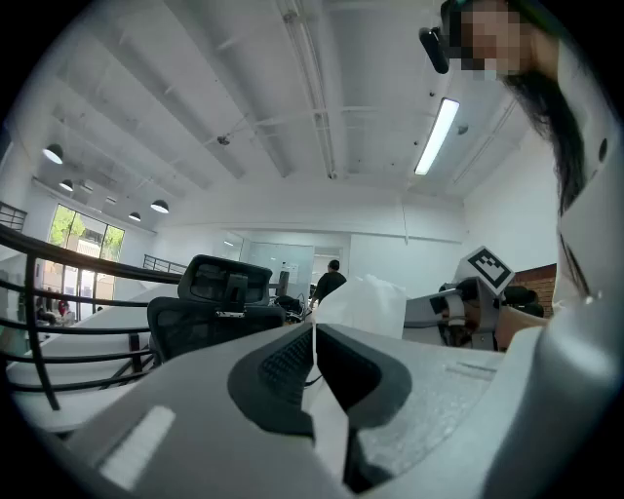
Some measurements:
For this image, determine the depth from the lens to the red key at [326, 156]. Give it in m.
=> no red key in this image
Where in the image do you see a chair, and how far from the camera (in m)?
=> [211, 302], 0.40 meters
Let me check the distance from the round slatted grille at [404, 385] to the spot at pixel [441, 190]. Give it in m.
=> no round slatted grille in view
